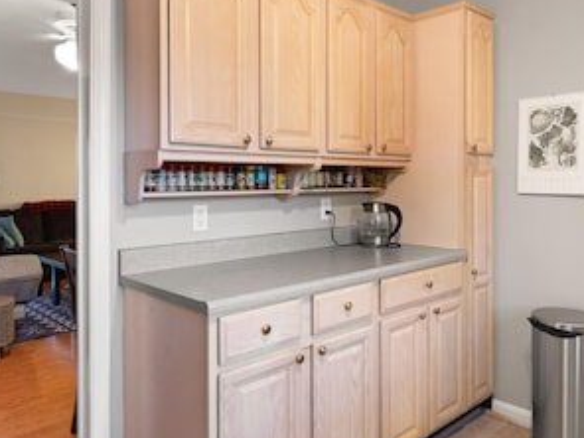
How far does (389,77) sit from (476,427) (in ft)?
6.42

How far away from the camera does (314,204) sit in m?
2.86

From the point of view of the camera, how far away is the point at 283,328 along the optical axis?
1847mm

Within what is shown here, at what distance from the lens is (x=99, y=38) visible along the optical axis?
1.99 meters

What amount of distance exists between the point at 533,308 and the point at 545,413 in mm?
582

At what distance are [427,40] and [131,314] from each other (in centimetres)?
206

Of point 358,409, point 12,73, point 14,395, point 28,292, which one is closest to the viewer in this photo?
point 358,409

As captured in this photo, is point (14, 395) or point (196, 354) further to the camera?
point (14, 395)

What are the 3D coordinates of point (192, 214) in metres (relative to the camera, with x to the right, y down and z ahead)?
(-0.44, -0.03, 2.32)

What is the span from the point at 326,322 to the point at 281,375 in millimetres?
269

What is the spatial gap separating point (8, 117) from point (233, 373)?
6894 millimetres

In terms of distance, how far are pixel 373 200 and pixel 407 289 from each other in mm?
909

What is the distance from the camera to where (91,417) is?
210cm

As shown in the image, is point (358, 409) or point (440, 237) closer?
point (358, 409)

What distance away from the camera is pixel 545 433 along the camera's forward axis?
2.35 meters

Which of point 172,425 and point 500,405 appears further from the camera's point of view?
point 500,405

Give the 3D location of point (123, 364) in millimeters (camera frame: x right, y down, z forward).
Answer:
(-664, 570, 2128)

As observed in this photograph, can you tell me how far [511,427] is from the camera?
2799 millimetres

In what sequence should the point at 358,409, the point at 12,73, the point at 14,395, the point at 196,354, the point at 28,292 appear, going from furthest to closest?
the point at 12,73
the point at 28,292
the point at 14,395
the point at 358,409
the point at 196,354

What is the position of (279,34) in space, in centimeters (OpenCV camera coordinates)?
(-5, -80, 216)

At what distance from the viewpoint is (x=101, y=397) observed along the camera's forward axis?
6.89ft

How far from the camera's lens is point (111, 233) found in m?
2.08

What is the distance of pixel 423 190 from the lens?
2.84 m
